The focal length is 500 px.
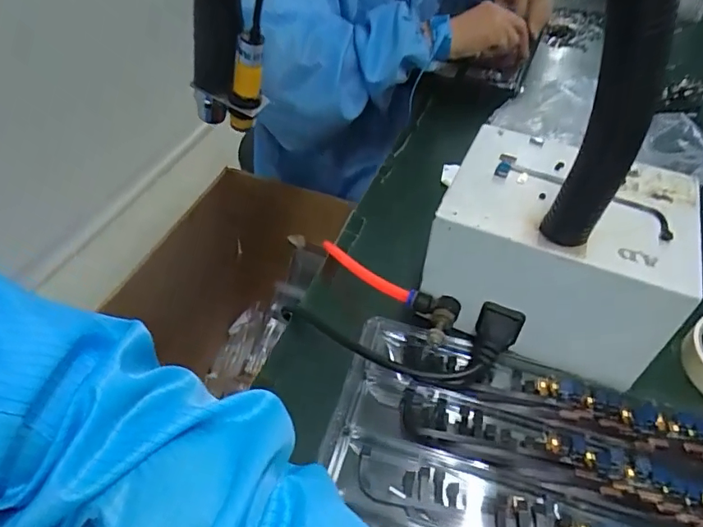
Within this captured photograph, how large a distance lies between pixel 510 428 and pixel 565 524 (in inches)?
2.29

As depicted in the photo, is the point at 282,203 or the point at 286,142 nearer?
the point at 286,142

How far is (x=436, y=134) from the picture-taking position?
1.829 feet

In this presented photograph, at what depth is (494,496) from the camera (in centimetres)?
29.2

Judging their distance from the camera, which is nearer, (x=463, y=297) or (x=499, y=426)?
(x=499, y=426)

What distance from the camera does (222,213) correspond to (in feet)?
2.999

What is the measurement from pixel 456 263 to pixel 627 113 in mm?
137

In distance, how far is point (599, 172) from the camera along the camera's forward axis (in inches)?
10.69

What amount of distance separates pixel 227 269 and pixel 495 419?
764 millimetres

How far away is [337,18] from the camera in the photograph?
0.580 meters

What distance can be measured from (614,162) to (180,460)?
0.268 meters

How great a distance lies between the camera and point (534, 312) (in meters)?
0.340

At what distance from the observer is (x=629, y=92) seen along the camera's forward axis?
9.09 inches

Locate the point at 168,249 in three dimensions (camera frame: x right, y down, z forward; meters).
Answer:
(-0.371, -0.029, 1.014)

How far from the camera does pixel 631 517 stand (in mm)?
284

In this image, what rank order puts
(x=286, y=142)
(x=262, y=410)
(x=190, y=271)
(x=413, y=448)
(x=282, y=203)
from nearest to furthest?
1. (x=262, y=410)
2. (x=413, y=448)
3. (x=286, y=142)
4. (x=282, y=203)
5. (x=190, y=271)

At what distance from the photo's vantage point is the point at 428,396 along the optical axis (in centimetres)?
33.5

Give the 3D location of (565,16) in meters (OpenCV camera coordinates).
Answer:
(0.352, -0.406, 0.827)

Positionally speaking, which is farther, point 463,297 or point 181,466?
point 463,297

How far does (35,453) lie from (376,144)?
1.962 ft

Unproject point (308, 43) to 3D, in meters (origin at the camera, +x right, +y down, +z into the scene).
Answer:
(-0.048, -0.243, 0.552)

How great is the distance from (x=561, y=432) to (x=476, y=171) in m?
0.178

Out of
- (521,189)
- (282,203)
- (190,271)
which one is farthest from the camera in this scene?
(190,271)
